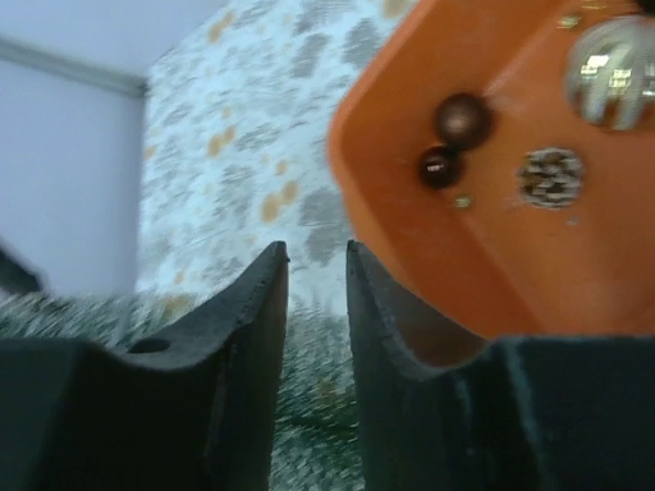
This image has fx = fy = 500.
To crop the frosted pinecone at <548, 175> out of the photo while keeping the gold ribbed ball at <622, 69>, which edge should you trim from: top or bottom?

bottom

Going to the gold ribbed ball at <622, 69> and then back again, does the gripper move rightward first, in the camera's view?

yes

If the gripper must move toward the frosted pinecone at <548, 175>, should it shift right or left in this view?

right

